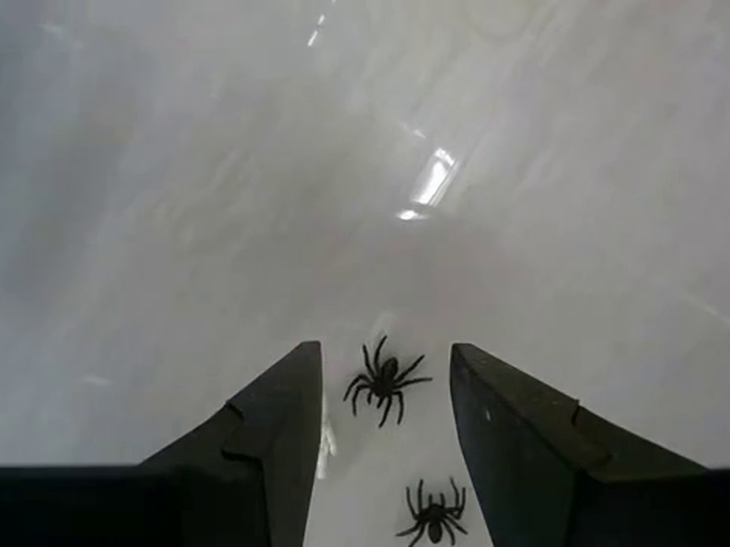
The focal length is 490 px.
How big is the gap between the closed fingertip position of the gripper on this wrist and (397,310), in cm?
8.0

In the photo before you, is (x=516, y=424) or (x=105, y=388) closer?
(x=516, y=424)

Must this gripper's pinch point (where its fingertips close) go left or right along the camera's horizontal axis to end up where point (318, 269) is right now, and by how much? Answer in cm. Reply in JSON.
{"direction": "left", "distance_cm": 2.3}

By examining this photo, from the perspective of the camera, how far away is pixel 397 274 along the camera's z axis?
18.7cm

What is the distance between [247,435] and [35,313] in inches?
6.13

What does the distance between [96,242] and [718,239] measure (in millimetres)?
237

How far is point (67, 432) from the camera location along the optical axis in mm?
185

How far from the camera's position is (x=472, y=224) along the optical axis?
18.7cm

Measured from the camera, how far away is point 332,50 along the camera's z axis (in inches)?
6.77

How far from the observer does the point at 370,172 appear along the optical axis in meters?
0.180

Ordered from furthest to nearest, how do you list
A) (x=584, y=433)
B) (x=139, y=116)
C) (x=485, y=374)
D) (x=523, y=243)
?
(x=523, y=243) > (x=139, y=116) > (x=485, y=374) > (x=584, y=433)

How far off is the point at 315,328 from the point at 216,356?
0.039 metres

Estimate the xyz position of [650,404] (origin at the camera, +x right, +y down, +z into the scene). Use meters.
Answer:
(0.117, 0.054, 0.206)

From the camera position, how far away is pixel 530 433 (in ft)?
0.231

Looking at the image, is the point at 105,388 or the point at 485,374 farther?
the point at 105,388

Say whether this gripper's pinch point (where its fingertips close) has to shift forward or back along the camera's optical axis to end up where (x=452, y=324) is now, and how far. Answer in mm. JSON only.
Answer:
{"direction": "forward", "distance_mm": 83}

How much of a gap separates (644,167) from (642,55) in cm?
4.0

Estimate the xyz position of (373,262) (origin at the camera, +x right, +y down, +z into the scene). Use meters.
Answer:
(0.003, -0.004, 0.186)

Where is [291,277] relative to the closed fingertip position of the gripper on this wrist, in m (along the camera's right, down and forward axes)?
(-0.033, -0.019, 0.074)

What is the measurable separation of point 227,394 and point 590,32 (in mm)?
190

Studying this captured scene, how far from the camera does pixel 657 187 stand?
191 millimetres

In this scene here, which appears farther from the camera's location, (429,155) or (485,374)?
(429,155)

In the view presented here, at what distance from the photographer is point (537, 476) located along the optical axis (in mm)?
69

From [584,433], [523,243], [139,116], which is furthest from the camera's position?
[523,243]

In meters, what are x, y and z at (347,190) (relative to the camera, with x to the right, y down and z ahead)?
(-0.007, -0.030, 0.180)

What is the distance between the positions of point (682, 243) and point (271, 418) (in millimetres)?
189

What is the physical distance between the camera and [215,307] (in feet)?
0.600
